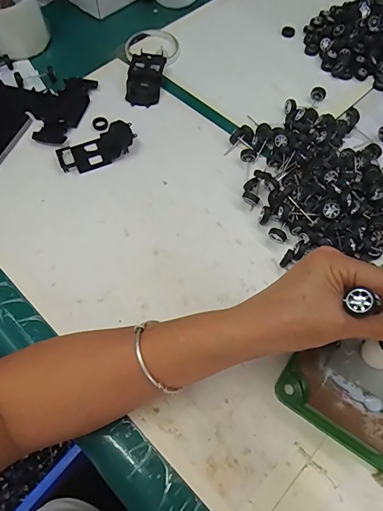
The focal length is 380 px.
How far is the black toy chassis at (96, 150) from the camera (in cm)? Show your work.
Endpoints: (61, 167), (133, 132)
Actual size ≈ 10.0 cm
Size in the image = √((133 − 61)² + (167 − 132)²) = 80 px
Depth = focal length × actual size ÷ size in the image = 380 × 10.0 ÷ 80 = 47.5 cm
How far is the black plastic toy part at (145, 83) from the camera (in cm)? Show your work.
Endpoints: (149, 53), (139, 106)
Actual size ≈ 7.5 cm
Size in the image = √((149 − 139)² + (106 − 53)²) = 54 px
Depth = focal length × actual size ÷ size in the image = 380 × 7.5 ÷ 54 = 52.8 cm
